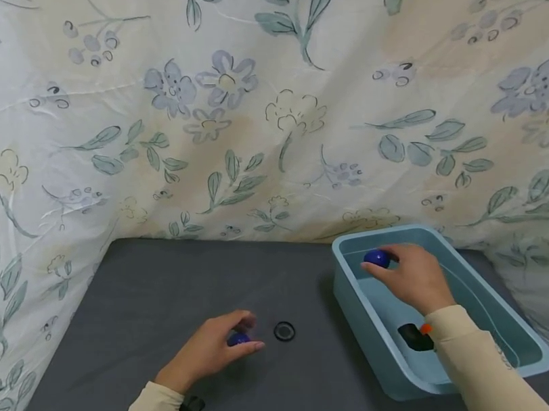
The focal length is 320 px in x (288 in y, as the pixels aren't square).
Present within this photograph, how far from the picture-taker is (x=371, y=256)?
0.57 m

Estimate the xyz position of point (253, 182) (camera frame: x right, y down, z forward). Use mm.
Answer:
(-47, -56, 674)

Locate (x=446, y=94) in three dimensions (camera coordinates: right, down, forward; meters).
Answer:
(0.276, -0.202, 0.558)

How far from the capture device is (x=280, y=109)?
566 mm

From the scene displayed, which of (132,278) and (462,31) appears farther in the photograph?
(132,278)

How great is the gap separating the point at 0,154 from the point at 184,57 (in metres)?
0.32

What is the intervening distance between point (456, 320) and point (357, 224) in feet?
1.24

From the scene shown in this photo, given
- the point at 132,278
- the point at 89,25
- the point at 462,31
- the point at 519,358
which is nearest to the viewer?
the point at 89,25

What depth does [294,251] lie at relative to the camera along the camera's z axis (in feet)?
2.93

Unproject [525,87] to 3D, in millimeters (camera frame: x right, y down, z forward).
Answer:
(392, -208, 559)

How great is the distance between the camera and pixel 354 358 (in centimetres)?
66.8

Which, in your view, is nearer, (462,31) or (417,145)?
(462,31)

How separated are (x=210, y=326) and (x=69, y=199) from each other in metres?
0.38

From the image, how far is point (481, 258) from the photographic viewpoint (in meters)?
0.88

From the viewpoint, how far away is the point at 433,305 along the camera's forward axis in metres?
0.47

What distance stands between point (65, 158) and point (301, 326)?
0.61 meters

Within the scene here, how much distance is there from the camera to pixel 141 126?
58.9cm

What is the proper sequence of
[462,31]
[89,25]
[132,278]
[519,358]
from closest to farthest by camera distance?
[89,25] → [462,31] → [519,358] → [132,278]

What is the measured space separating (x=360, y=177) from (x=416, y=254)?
0.23 meters

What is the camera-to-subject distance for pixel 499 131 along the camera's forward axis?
622mm

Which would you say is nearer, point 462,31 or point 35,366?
point 462,31

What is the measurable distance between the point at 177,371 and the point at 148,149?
459 millimetres

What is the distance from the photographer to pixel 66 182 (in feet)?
1.82
